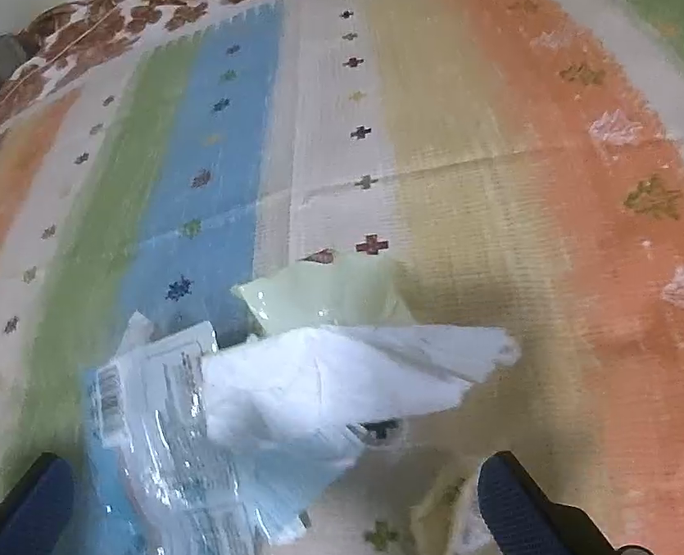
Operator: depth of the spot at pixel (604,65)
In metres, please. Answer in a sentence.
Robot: Its depth is about 0.367 metres.
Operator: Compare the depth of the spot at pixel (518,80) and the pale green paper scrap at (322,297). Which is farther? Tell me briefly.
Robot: Looks like the spot at pixel (518,80).
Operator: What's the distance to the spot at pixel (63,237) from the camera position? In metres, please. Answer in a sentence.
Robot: The spot at pixel (63,237) sits about 0.451 metres away.
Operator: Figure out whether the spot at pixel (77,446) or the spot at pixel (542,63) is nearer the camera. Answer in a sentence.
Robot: That would be the spot at pixel (77,446).
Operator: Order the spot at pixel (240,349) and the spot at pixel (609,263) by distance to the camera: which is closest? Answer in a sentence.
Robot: That would be the spot at pixel (240,349).
